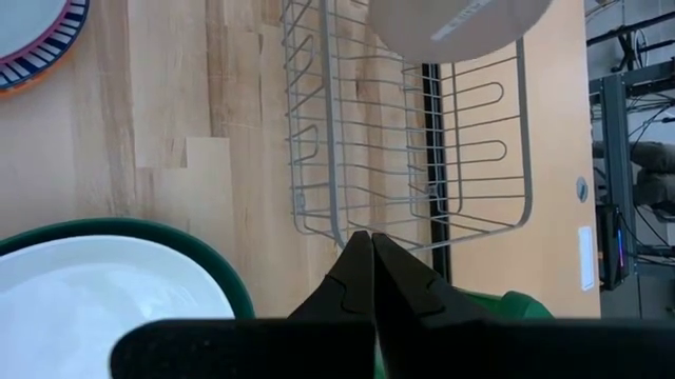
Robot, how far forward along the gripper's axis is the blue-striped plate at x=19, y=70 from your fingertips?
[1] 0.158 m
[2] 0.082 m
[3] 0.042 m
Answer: [1] 0.158 m
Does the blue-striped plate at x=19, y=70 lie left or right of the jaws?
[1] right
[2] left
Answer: [2] left
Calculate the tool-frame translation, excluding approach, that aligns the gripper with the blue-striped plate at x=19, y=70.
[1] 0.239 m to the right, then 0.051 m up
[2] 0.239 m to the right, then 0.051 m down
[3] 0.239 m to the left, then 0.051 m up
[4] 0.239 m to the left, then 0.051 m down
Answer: [3] 0.239 m to the left, then 0.051 m up
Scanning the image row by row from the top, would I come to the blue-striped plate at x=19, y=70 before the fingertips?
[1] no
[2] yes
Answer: [2] yes
